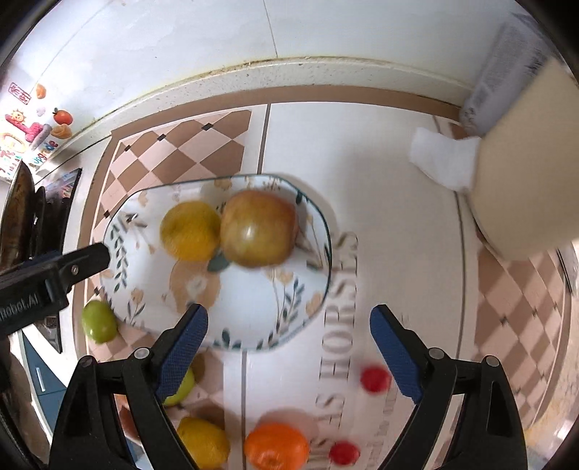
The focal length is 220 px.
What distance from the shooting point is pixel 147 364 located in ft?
0.21

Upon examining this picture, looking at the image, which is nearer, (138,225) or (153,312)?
(153,312)

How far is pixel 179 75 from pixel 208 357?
1.229 feet

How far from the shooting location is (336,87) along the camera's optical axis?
0.24 meters

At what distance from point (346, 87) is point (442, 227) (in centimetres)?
21.9

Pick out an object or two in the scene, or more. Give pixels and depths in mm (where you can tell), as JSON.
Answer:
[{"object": "green fruit", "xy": [98, 321]}, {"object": "lettered mat", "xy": [342, 289], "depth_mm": 199}, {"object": "yellow lemon", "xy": [202, 443]}]

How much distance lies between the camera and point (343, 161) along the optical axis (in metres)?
0.22

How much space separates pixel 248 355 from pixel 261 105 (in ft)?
0.98

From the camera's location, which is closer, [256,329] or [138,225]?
[256,329]

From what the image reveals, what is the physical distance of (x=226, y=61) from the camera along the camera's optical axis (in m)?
0.22

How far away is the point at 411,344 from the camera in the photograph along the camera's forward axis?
74mm

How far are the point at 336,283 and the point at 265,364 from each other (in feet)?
0.34

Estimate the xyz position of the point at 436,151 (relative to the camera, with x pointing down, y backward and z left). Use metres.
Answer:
(-0.108, -0.199, -0.170)

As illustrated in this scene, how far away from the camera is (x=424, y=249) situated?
19.4 cm

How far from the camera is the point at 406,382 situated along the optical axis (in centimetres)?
6.6

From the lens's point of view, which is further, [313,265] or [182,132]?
[182,132]

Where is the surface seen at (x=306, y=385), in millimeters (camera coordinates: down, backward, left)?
(135, -186, -18)

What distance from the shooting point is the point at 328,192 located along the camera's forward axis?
0.22 metres
